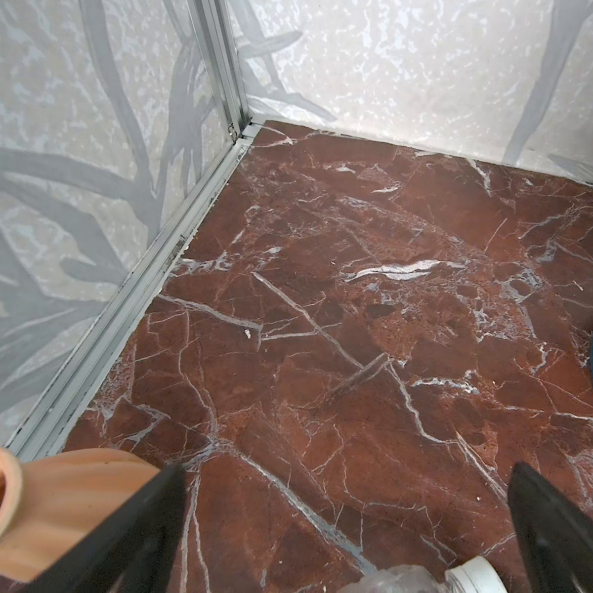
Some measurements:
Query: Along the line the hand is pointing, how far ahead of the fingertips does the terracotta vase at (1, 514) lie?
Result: About 0.013 metres, forward only.
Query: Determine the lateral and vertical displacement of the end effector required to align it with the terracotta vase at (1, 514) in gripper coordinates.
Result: You'd move 0.121 metres left and 0.030 metres down.
